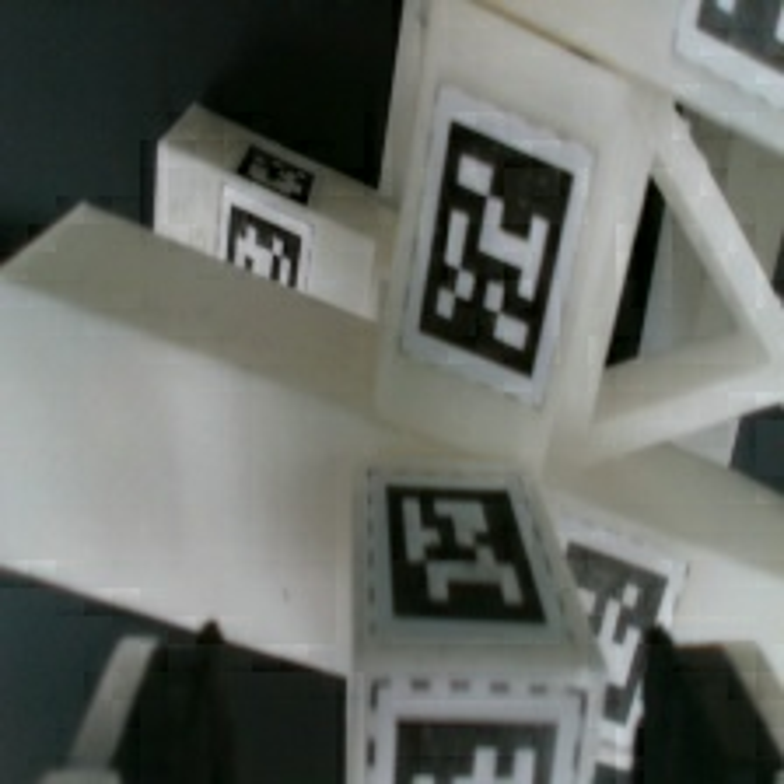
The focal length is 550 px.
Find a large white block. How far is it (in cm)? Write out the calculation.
Location: (474, 652)
Opposite edges: (358, 624), (586, 624)
Size in the image = 586 - 358 = 228 px
Real size ~ 3.0 cm
Depth = focal length * real size / size in the image = 550 * 3.0 / 228 = 7.2 cm
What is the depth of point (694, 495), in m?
0.117
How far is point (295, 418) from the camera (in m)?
0.093
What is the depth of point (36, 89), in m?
0.165
